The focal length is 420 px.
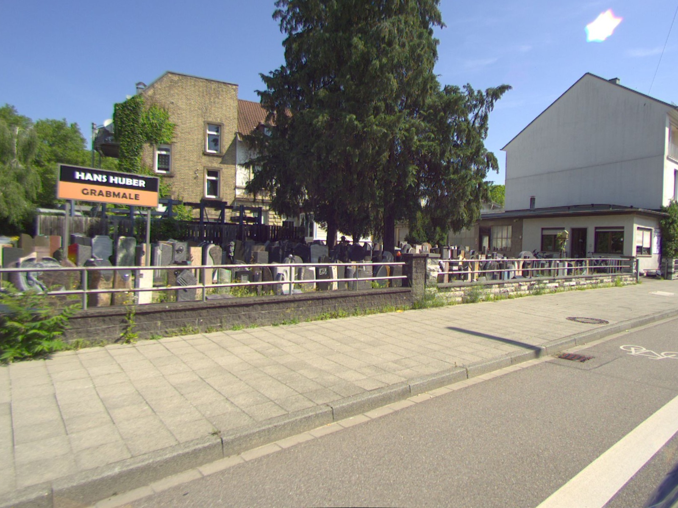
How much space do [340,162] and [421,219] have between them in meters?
4.14

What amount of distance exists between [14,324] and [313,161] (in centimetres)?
978

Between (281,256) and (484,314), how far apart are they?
7362 mm

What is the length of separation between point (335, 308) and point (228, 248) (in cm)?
786

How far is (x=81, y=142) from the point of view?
30926 millimetres

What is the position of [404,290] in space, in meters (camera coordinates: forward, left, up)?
(8.59, -1.35, -0.73)

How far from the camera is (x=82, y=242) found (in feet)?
52.9

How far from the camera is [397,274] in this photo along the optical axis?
855 cm

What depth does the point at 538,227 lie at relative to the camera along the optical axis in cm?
2680

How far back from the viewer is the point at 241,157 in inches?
736

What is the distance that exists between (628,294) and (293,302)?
11334mm

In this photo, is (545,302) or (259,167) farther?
(259,167)

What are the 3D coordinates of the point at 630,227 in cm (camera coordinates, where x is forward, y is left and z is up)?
(2192, -1567, 137)

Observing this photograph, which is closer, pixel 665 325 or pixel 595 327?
pixel 595 327

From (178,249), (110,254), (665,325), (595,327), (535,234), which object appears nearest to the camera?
(595,327)

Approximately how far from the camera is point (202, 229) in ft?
64.0

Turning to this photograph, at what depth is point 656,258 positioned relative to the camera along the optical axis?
24.2 m

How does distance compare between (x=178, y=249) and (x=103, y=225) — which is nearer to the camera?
(x=178, y=249)

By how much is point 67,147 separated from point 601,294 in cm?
8724

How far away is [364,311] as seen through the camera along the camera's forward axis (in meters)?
8.02

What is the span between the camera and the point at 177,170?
28841 mm

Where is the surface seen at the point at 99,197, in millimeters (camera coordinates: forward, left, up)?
(12006, 6654, 1519)

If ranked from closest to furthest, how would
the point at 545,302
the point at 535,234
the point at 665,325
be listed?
1. the point at 665,325
2. the point at 545,302
3. the point at 535,234
